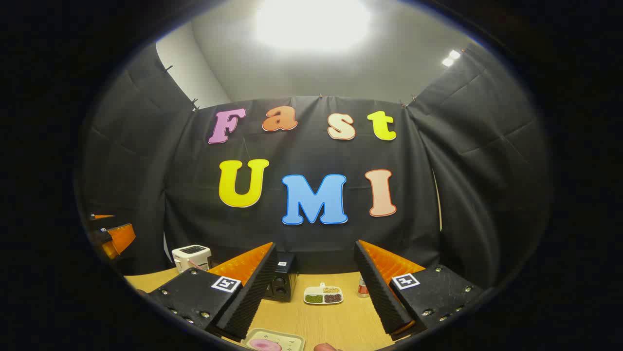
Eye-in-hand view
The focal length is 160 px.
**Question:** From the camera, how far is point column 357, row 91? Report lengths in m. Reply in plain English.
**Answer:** Seen from the camera, point column 357, row 91 lies at a depth of 2.24 m.

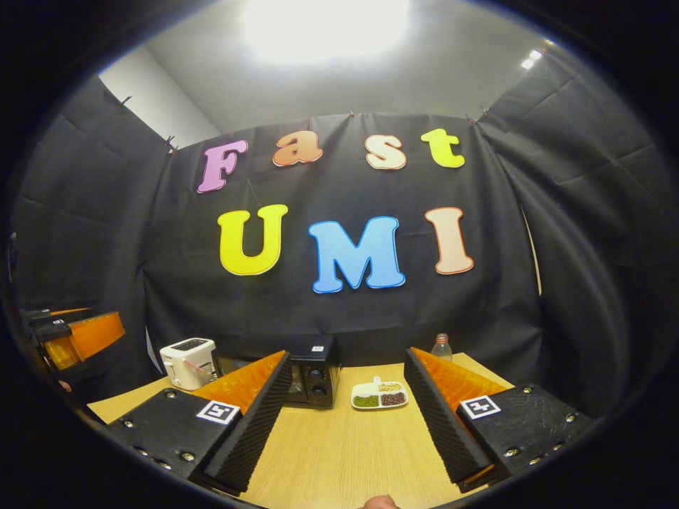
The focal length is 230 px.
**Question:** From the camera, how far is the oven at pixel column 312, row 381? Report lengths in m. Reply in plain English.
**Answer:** Seen from the camera, the oven at pixel column 312, row 381 lies at a depth of 0.47 m.

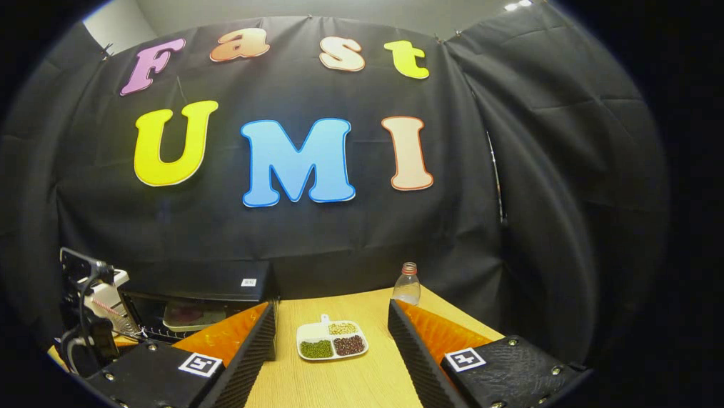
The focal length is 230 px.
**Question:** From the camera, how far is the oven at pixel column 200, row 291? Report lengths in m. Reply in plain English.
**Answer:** Seen from the camera, the oven at pixel column 200, row 291 lies at a depth of 0.31 m.

